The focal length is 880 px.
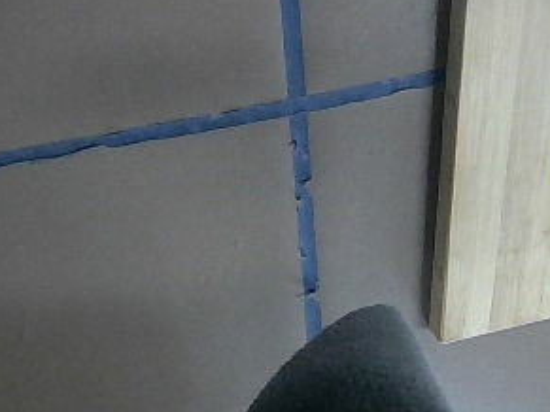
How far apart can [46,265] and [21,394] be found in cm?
8.8

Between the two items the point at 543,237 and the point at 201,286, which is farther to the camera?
the point at 543,237

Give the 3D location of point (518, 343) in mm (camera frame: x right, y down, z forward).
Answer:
(172, 97, 611)

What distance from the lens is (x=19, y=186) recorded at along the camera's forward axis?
17.56 inches

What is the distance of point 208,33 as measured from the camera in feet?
1.417

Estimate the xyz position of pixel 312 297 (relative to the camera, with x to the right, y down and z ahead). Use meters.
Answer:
(0.023, 0.056, 0.537)

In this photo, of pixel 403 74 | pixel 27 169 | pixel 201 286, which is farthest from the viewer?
pixel 201 286

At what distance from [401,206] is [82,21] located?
8.45 inches

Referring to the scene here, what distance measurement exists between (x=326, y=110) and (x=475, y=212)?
116mm

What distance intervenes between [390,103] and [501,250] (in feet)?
0.422

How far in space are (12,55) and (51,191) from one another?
75 mm

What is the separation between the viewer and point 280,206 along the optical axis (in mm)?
497

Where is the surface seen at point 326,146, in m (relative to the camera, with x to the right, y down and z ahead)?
(0.028, -0.033, 0.485)

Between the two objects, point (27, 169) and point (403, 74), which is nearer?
point (27, 169)

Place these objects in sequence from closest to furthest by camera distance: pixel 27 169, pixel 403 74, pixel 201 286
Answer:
pixel 27 169, pixel 403 74, pixel 201 286

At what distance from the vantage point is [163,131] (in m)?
0.453

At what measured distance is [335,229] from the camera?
0.516m

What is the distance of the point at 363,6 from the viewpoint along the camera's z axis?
0.448 metres

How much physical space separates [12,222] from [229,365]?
0.166m

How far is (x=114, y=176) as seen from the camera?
0.458 m

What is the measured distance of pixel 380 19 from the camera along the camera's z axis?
45.5cm

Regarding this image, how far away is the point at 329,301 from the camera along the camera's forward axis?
0.543m

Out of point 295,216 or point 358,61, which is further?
point 295,216
